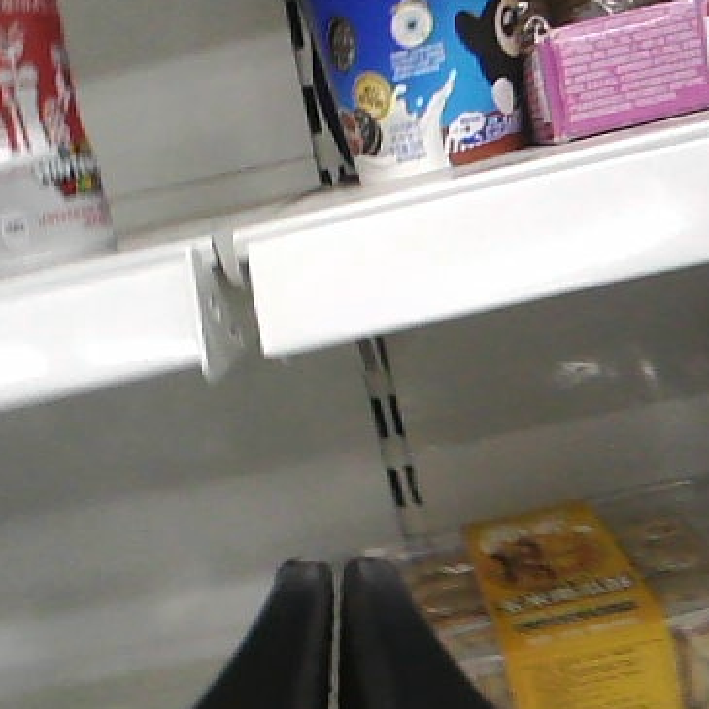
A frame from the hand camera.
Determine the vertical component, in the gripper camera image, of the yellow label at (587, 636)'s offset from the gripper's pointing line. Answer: Target offset 18.2 centimetres down.
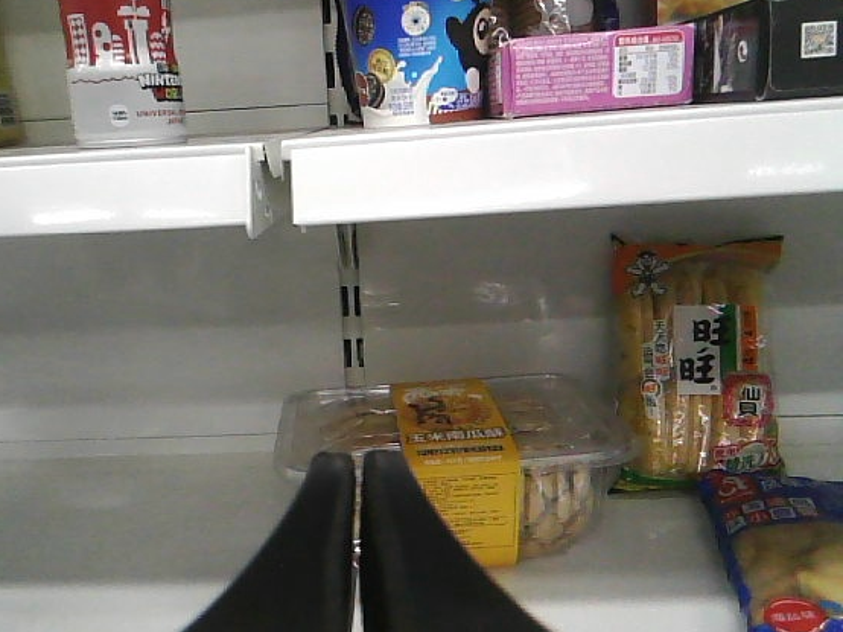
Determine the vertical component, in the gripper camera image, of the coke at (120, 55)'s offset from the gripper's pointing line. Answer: Target offset 6.0 centimetres up.
